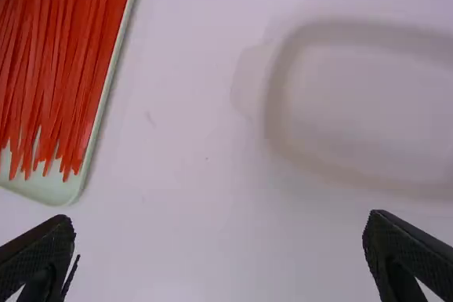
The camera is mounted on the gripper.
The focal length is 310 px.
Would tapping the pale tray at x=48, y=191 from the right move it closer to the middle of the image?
no
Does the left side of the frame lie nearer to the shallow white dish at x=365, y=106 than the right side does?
no
